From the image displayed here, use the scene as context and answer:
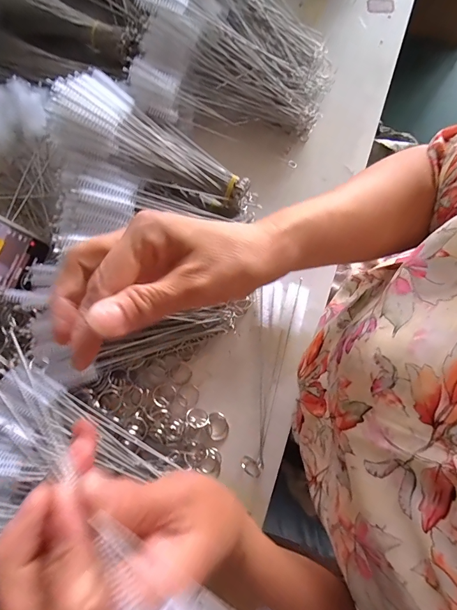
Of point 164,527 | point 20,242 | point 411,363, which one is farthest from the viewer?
point 20,242

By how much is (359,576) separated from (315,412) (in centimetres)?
12.6

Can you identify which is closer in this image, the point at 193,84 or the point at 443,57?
the point at 193,84

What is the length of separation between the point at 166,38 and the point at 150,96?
71mm

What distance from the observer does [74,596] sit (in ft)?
0.40

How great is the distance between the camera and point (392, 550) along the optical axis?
0.20 meters

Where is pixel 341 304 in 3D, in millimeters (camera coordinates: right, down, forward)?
(115, 0, 364)

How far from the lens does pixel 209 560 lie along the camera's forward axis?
0.16 metres

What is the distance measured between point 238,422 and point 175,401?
73mm

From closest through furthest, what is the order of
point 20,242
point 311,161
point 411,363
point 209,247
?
point 209,247 → point 411,363 → point 20,242 → point 311,161

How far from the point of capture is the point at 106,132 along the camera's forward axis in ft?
1.09

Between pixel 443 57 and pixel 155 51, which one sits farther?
pixel 443 57

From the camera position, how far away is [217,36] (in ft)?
1.31

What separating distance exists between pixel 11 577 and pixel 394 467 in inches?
7.89

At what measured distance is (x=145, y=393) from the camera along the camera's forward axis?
38.8 cm

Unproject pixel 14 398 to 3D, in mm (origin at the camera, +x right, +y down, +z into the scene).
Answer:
(-204, 89, 342)

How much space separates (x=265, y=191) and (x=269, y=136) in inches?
2.71

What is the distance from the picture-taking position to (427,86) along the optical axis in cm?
126.7

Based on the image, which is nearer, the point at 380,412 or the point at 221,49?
the point at 380,412

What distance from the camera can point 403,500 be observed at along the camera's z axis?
211mm

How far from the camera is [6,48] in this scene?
42.0 centimetres

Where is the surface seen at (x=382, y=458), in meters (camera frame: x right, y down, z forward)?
(0.096, 0.096, 0.224)

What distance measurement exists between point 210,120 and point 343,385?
13.18 inches
